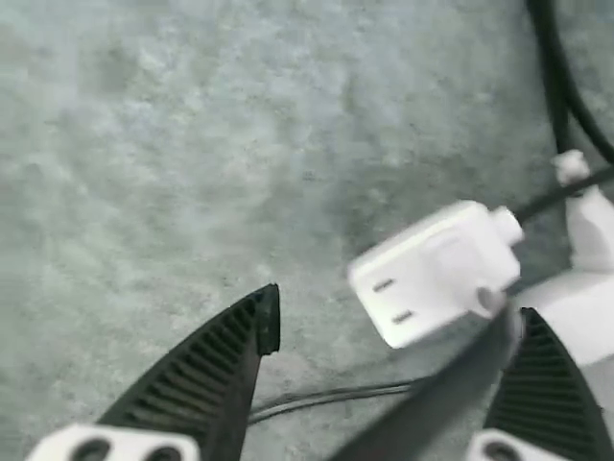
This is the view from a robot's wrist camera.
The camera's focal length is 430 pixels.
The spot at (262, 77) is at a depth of 0.148 metres.
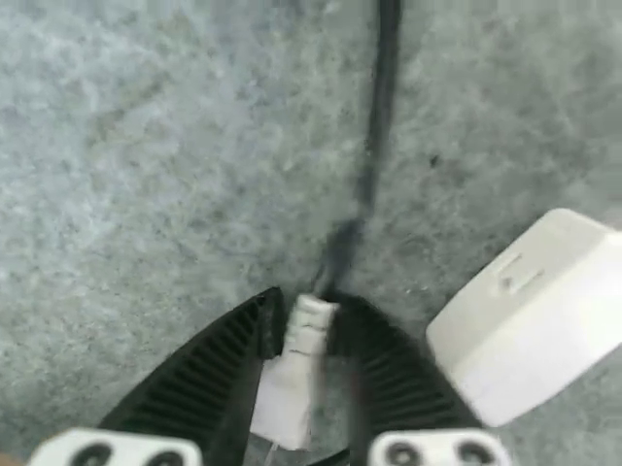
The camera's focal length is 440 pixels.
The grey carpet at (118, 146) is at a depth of 0.111 metres.
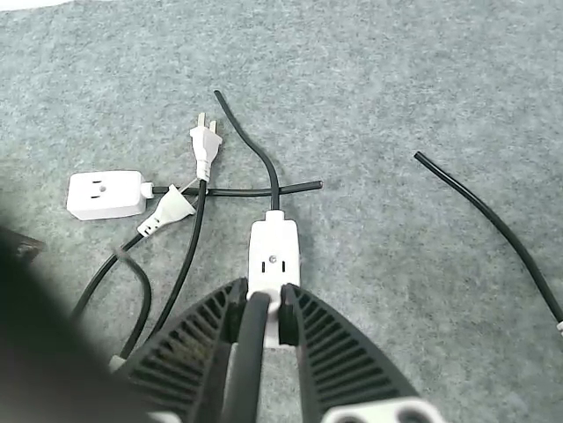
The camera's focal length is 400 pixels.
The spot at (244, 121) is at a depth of 0.306 metres.
